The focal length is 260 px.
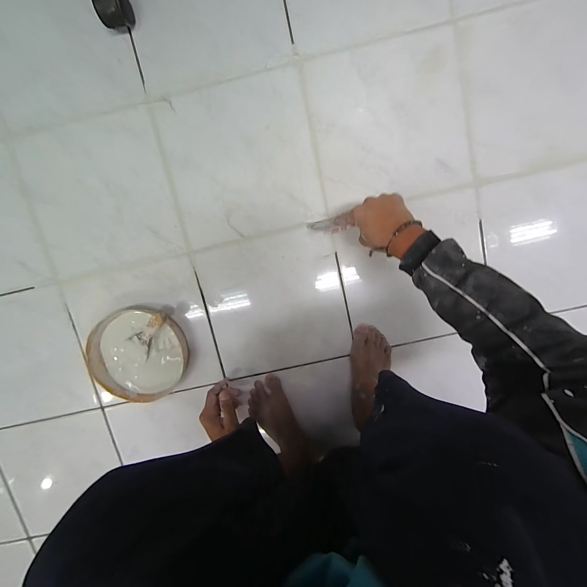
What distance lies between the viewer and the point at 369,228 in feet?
1.290

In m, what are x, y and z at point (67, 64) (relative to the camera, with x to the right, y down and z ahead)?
(-0.442, -0.448, 0.503)

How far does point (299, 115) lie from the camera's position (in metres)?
0.507

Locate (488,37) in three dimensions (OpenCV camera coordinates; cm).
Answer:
(35.9, -47.2, 47.4)

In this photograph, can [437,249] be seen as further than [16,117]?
No

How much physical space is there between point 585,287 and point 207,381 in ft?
2.757

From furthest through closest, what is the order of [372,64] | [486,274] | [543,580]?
[372,64]
[486,274]
[543,580]

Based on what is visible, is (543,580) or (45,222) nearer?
(543,580)

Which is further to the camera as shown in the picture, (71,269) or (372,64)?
(71,269)

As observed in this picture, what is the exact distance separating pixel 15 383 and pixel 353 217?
842 mm

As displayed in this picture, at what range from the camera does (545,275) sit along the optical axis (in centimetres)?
55.8

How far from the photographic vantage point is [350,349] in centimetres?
56.7

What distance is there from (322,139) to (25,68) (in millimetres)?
612

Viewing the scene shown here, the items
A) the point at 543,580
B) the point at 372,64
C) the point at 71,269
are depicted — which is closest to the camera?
the point at 543,580

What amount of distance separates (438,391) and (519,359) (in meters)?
0.303

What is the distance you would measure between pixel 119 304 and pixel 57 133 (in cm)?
36.2

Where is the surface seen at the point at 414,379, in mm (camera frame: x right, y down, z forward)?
(269, 192, 572)

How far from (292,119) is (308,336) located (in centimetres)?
44.5

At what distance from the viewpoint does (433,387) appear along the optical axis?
551 mm

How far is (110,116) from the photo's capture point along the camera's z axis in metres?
0.507

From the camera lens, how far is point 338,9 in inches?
19.22

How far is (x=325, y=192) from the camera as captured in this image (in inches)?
20.87

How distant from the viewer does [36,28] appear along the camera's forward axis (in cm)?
50.5
